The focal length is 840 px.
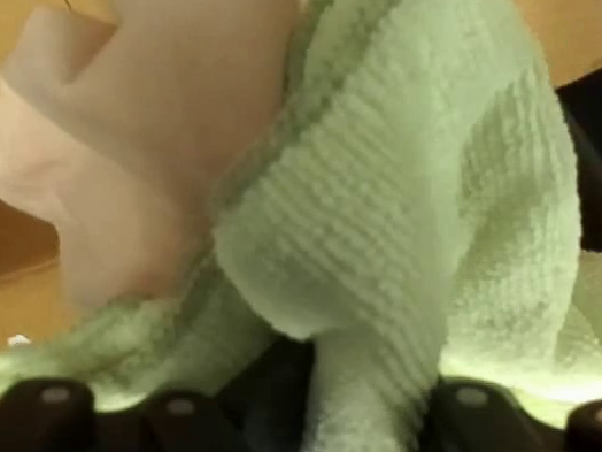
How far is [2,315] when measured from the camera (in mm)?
492

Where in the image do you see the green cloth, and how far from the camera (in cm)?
(399, 140), 14.0 cm

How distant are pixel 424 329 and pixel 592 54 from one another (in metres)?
0.30

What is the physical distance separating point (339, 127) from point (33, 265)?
1.297 feet

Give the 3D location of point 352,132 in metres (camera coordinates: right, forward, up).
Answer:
(0.008, 0.139, 0.015)

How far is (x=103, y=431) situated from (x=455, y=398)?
0.178 ft

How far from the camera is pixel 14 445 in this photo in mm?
108

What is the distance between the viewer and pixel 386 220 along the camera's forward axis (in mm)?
139

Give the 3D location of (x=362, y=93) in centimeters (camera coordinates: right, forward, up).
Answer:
(1.0, 13.9, 2.1)

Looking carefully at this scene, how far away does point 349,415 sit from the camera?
138mm

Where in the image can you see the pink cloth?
(216, 25)

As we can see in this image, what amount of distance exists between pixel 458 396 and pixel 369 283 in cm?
2.2

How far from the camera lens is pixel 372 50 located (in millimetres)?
139

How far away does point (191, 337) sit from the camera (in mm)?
150

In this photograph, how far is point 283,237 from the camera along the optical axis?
0.459 ft

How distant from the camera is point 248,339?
5.92 inches
